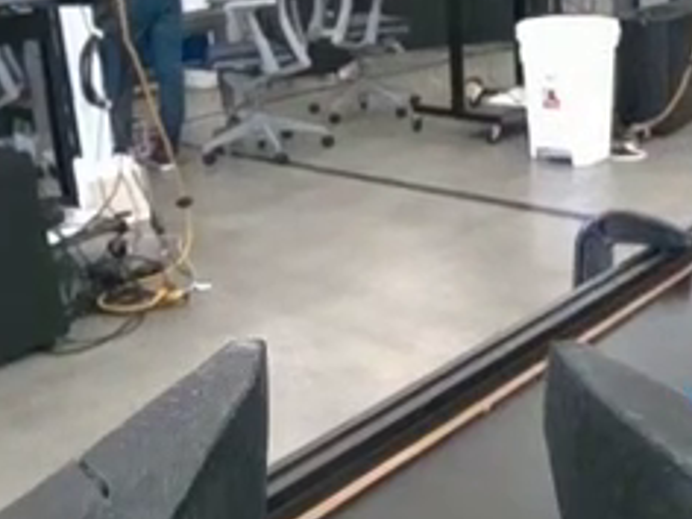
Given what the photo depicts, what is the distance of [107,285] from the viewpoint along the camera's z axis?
10.042 feet

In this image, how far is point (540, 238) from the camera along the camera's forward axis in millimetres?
3200

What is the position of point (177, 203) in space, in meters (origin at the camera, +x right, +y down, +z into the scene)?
(-0.651, -0.217, 3.639)

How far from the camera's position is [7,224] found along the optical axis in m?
2.483

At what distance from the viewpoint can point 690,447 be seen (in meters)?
0.079

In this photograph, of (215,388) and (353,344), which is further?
(353,344)

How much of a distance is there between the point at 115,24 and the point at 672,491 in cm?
353.5

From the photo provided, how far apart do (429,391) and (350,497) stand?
8.7cm

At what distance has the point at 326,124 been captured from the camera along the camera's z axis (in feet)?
16.582

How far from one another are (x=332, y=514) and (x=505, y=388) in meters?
0.145

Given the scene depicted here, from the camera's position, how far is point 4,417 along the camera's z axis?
2.314 m

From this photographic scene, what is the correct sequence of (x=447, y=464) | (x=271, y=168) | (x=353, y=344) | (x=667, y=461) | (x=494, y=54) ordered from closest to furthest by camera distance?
(x=667, y=461)
(x=447, y=464)
(x=353, y=344)
(x=271, y=168)
(x=494, y=54)

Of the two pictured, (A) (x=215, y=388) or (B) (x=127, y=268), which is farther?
(B) (x=127, y=268)

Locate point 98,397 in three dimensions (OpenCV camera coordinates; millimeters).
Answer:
(-621, 343, 2379)

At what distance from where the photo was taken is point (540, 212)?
3.470 m

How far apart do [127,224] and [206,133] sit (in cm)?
171.0

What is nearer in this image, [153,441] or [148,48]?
[153,441]

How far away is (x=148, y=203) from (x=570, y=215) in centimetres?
152.3

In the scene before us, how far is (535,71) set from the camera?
4.021m

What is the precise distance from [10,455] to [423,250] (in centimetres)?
155.2

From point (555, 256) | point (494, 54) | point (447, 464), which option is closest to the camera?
point (447, 464)

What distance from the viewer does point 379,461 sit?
1.561 feet

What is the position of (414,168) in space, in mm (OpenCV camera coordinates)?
(302, -406, 4208)
